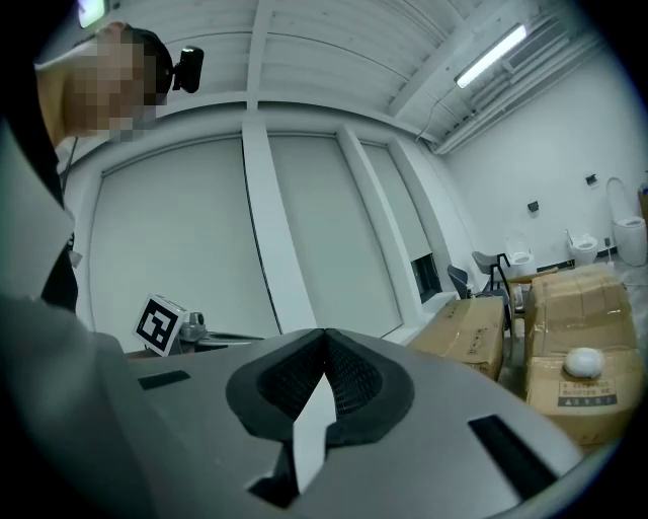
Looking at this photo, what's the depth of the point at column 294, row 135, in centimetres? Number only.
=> 136.1
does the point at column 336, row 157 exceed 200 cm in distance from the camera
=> no
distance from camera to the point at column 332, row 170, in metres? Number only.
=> 1.421
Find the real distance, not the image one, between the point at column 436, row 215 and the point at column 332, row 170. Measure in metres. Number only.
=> 1.353
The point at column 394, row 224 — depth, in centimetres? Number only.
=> 125.7
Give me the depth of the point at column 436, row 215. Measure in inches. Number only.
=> 62.6
